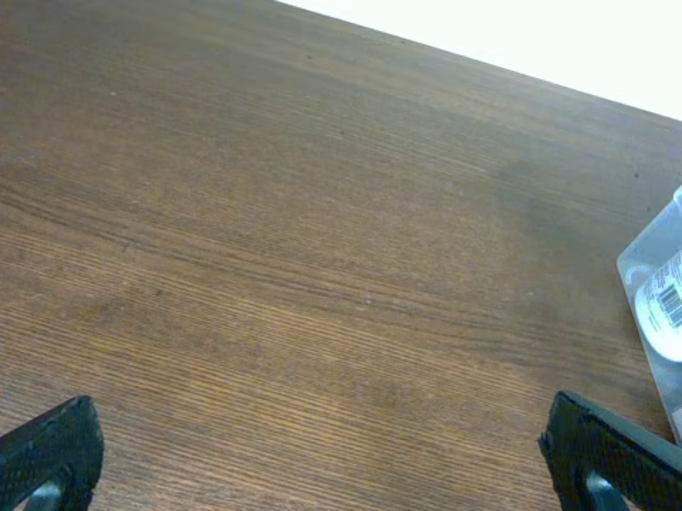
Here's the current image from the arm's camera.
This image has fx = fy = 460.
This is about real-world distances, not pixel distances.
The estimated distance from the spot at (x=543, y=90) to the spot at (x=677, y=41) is 143 mm.
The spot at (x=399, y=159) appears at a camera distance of 382 mm.
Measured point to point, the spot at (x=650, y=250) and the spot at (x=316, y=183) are 237 mm apart.
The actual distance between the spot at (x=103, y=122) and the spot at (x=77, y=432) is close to 303 mm.
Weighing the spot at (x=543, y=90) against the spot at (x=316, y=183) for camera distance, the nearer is the spot at (x=316, y=183).
